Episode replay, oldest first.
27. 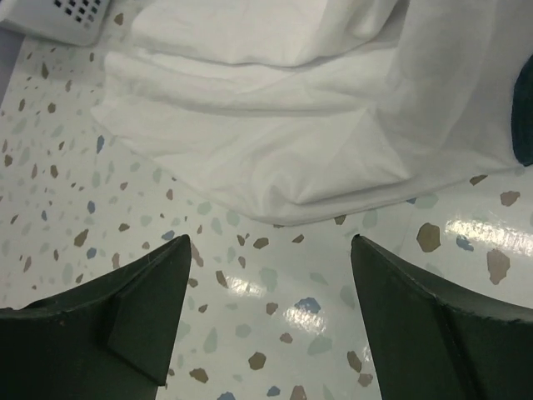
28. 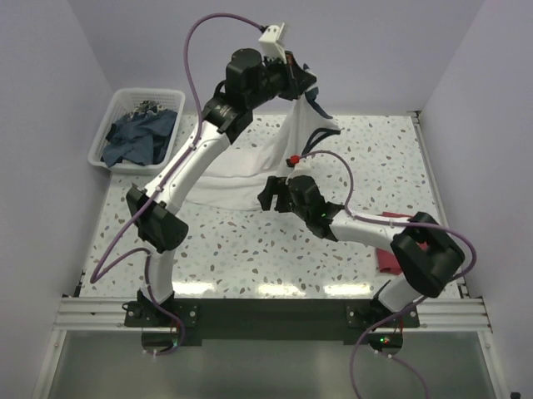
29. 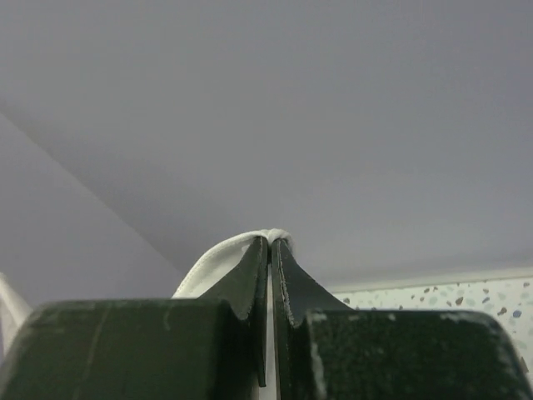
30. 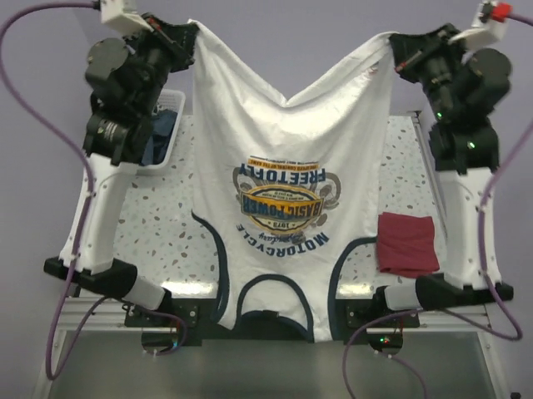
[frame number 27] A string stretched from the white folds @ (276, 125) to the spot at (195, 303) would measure 167 millimeters.
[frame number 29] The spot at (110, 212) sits 929 millimeters from the camera.
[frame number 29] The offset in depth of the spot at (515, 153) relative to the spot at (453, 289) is -192 millimeters.
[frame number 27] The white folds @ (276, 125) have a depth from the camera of 276 millimeters.
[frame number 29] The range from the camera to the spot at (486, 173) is 521 millimeters.
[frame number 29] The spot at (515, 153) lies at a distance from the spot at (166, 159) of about 626 millimeters.
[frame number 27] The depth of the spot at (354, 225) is 235 millimeters.
